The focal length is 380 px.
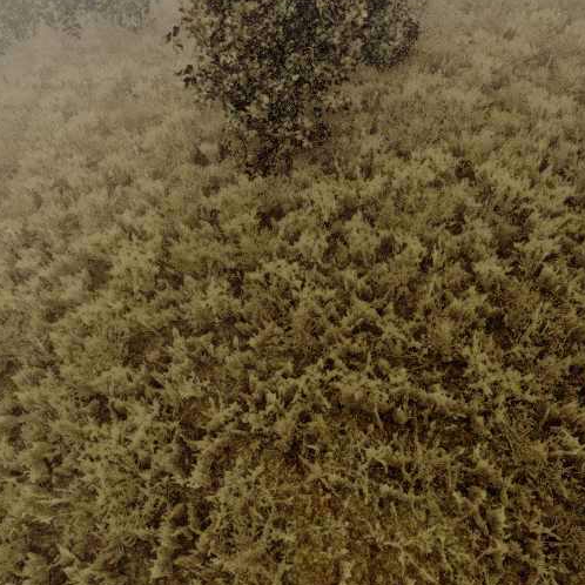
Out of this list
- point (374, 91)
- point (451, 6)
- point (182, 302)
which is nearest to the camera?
point (182, 302)

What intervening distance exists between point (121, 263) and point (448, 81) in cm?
696

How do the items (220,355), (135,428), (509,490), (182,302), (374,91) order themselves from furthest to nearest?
(374,91)
(182,302)
(220,355)
(135,428)
(509,490)

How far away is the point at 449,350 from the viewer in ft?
12.6

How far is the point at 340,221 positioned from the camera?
5.34m

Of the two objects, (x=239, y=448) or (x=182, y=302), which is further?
(x=182, y=302)

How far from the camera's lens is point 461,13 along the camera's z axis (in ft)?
29.2

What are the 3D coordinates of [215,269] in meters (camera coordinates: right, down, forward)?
(-1.03, -0.31, 5.04)

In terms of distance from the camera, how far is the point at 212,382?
4451mm

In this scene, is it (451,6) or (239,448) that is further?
(451,6)

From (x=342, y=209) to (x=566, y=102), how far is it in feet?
13.8

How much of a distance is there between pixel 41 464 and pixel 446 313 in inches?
189

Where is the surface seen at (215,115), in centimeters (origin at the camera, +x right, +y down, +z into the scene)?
(-154, -354, 750)

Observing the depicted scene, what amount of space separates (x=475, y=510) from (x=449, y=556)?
514 millimetres

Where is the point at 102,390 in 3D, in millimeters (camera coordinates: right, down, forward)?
(-2112, 1090, 4204)

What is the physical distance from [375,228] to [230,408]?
10.1ft

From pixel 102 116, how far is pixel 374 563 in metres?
9.14

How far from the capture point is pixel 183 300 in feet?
16.5

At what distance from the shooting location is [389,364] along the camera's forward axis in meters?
4.30

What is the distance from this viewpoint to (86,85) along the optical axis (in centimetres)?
899

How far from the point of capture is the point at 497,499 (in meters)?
3.41

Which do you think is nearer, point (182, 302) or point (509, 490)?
point (509, 490)

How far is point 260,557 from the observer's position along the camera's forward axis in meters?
3.37
